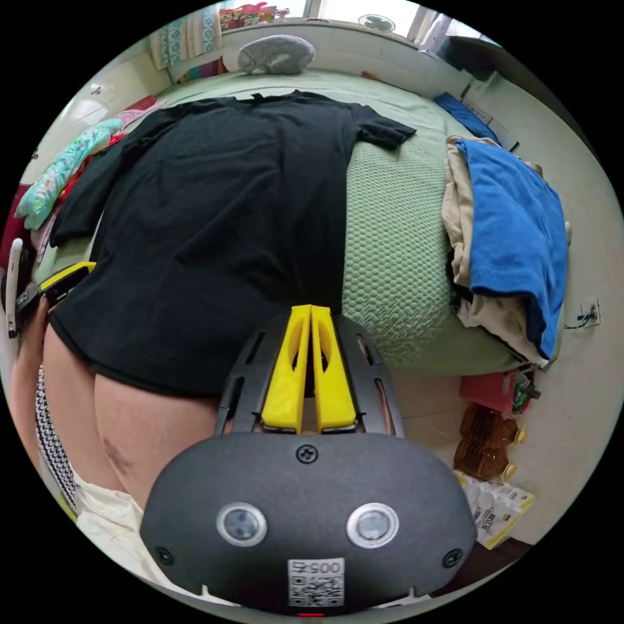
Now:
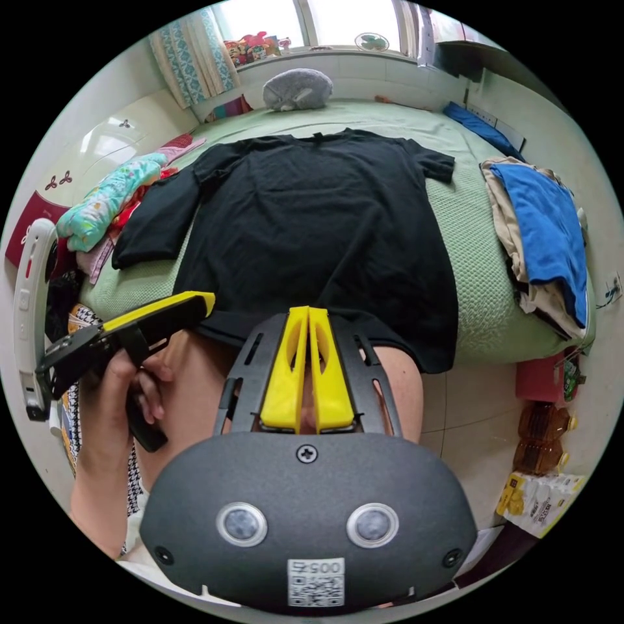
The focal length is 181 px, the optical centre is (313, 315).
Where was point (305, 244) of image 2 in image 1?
[176, 220]
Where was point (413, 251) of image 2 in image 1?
[293, 226]
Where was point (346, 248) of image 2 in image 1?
[211, 224]
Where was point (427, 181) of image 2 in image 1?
[360, 144]
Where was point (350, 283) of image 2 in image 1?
[203, 268]
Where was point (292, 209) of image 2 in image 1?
[184, 179]
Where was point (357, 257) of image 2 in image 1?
[218, 235]
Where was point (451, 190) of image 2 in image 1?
[392, 158]
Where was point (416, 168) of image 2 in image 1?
[352, 129]
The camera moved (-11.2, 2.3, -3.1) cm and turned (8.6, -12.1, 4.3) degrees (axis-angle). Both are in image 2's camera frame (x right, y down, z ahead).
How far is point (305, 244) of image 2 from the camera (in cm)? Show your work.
In image 1: (176, 220)
Lens distortion: too large to triangulate
Estimated depth ≈ 22.4 cm
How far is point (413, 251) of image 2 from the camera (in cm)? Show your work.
In image 1: (293, 226)
Lens distortion: too large to triangulate
Estimated depth ≈ 19.7 cm
